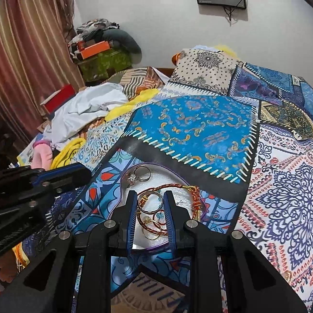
* **the stone at (x=132, y=177) distance from lens (metres):** 0.175
* **the surface at (x=90, y=43) distance from lens (metres):** 1.031
* **the blue patchwork spread at (x=201, y=125) distance from lens (metres):** 0.245
* **the surface at (x=78, y=223) distance from lens (metres):** 0.164
